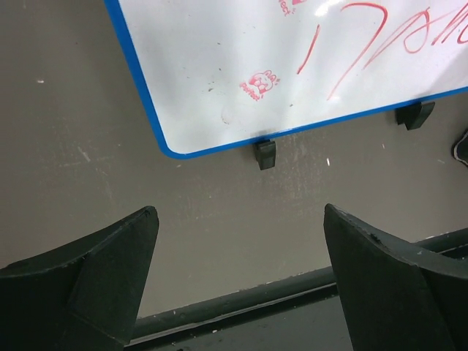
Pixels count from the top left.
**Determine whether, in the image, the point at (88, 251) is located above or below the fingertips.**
The point at (88, 251) appears below the fingertips in the image.

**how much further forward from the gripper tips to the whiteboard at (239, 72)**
7.8 cm ahead.

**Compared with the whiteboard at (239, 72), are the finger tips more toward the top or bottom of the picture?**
The finger tips are nearer the bottom of the picture than the whiteboard at (239, 72).

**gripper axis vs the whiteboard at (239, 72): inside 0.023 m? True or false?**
False

